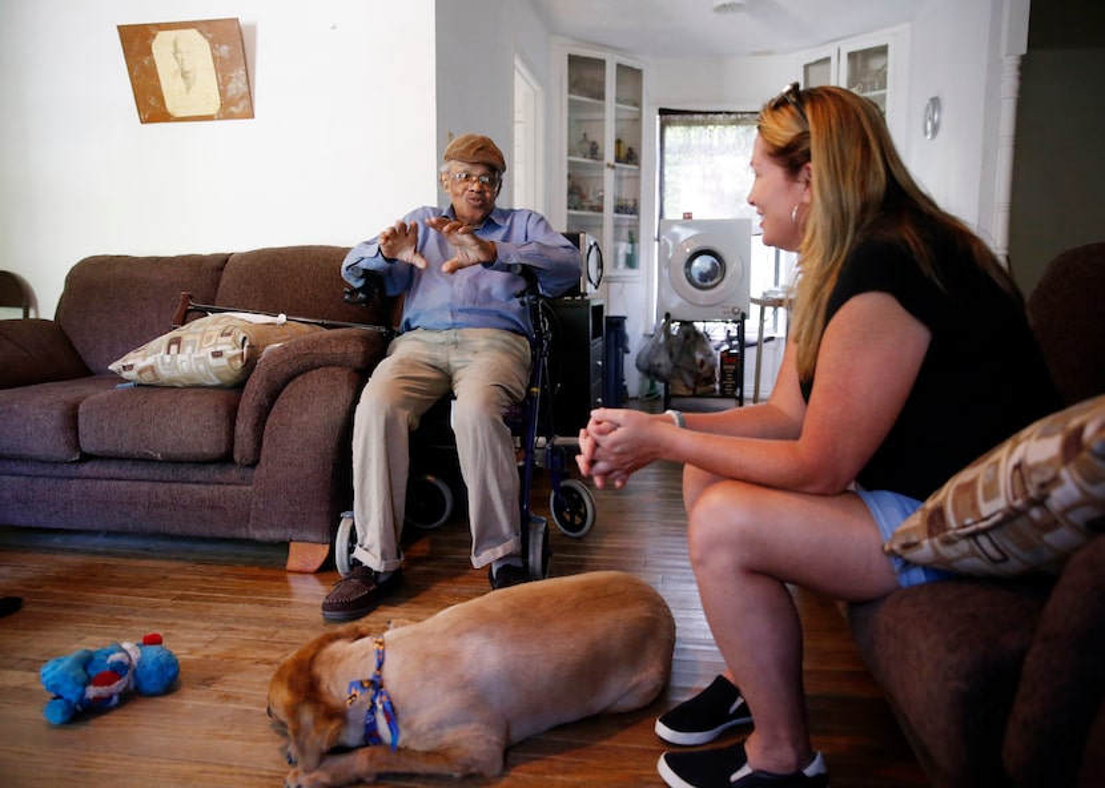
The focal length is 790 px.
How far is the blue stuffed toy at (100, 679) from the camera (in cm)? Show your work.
Endpoints: (43, 708), (179, 666)
True span ≈ 27.8 cm
Span in the image = √((179 − 43)² + (708 − 666)²) = 142 px
Distance = focal length × true span / span in the image = 790 × 27.8 / 142 = 154.7 cm
